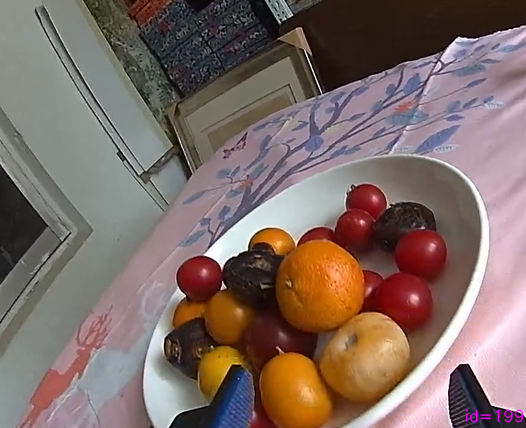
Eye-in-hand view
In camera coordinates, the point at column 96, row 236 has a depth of 143 centimetres.
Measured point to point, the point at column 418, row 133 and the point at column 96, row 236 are 128 centimetres apart.
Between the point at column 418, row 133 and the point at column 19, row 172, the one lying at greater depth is the point at column 19, row 172.
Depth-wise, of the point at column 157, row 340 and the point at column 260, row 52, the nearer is the point at column 157, row 340.
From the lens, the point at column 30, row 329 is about 115 centimetres away.
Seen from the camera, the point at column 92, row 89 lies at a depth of 147 centimetres.
